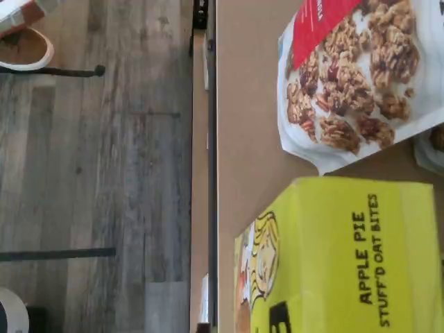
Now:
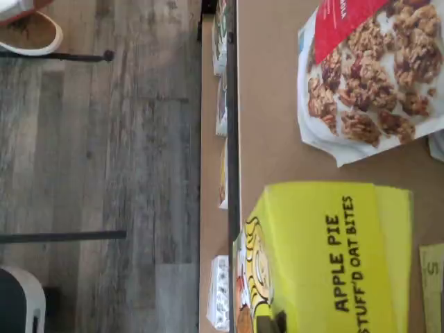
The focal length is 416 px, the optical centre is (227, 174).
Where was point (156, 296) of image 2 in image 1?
[146, 316]
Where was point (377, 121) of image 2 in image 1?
[355, 126]
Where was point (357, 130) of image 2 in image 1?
[336, 137]
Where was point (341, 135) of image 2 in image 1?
[320, 142]
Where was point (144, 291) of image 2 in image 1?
[134, 310]
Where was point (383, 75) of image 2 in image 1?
[359, 77]
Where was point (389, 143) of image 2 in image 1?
[369, 150]
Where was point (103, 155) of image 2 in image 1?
[93, 170]
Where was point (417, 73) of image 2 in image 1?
[394, 72]
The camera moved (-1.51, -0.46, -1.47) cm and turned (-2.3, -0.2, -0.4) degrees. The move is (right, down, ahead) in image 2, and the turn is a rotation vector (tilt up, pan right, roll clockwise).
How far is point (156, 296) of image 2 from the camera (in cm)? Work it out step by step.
In image 1: (146, 316)
Lens distortion: small
Corrected for the turn = (146, 316) rotated by (2.3, 0.2, 0.4) degrees = (148, 297)
Shift in x = 148 - 156 = -8 px, too small to triangulate
Depth: about 95.9 cm
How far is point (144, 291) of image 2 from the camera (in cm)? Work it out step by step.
In image 1: (134, 310)
Lens distortion: small
Corrected for the turn = (134, 310) rotated by (2.3, 0.2, 0.4) degrees = (136, 291)
Shift in x = 136 - 144 = -8 px, too small to triangulate
Depth: about 95.9 cm
